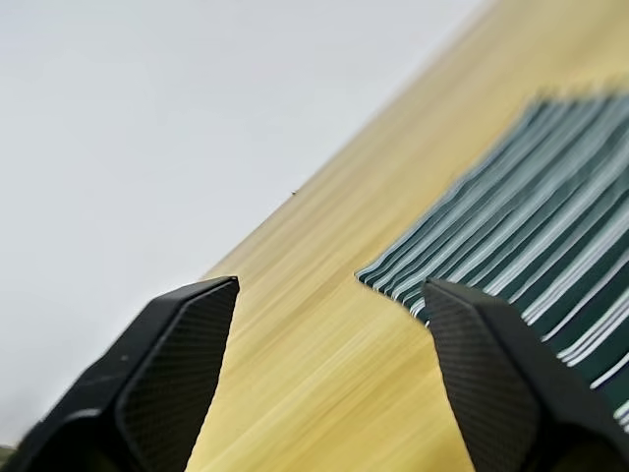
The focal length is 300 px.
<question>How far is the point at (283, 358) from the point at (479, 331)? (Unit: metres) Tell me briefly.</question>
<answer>Going straight from the point at (283, 358) to the point at (479, 331) covers 0.308 metres.</answer>
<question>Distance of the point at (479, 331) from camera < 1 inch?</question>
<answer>Nope</answer>
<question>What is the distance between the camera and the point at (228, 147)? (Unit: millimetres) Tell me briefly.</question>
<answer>The point at (228, 147) lies at roughly 798 millimetres from the camera.</answer>
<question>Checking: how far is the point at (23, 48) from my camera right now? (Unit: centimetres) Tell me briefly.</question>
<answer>The point at (23, 48) sits 60.0 centimetres from the camera.</answer>
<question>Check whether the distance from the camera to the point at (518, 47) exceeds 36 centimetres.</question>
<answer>Yep</answer>
